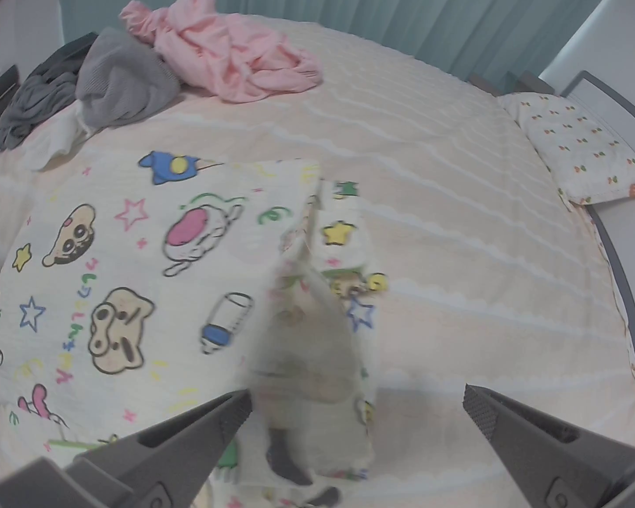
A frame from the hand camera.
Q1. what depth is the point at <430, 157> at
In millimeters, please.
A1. 293

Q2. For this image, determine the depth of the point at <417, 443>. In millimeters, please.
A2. 117

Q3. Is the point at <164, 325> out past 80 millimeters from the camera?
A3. yep

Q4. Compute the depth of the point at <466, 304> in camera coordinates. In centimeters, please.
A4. 18.2

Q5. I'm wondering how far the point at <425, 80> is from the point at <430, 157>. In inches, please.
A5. 19.6

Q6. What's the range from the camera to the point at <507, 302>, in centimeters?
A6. 19.2

